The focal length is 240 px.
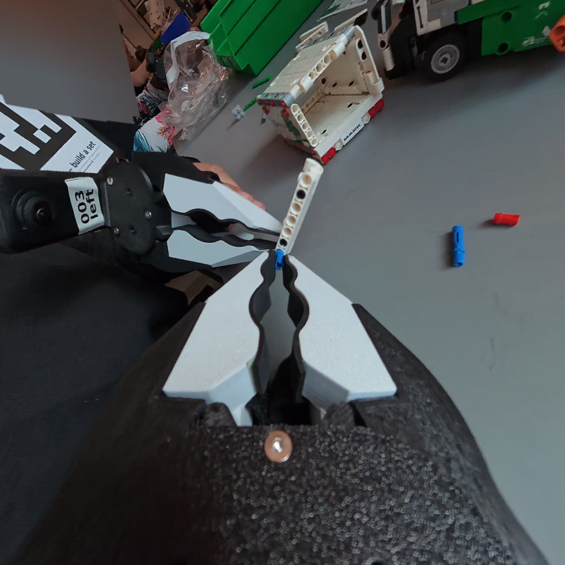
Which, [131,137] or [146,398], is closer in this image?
[146,398]

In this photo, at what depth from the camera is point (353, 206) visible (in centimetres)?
18.9

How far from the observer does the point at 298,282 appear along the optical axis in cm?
10.8

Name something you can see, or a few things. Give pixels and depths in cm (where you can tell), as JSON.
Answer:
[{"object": "blue pin", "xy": [279, 259]}, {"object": "white beam", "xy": [298, 208], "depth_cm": 13.3}]

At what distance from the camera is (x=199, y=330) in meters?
0.083

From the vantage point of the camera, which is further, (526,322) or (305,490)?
(526,322)

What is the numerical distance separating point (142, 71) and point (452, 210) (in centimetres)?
186.1

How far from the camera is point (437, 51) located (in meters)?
0.176

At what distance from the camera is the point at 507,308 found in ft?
0.360

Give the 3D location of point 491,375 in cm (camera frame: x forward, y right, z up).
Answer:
(10.3, 9.1, -4.1)

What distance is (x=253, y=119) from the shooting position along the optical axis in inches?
15.29

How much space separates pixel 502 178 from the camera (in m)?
0.135

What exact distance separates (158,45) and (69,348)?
3332mm

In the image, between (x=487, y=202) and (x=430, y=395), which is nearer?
(x=430, y=395)

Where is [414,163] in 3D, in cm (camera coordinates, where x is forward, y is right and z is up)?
(17.4, 9.6, 8.7)

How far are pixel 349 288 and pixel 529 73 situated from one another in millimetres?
179

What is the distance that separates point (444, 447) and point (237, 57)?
607 millimetres

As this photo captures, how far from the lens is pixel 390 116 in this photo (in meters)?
0.208
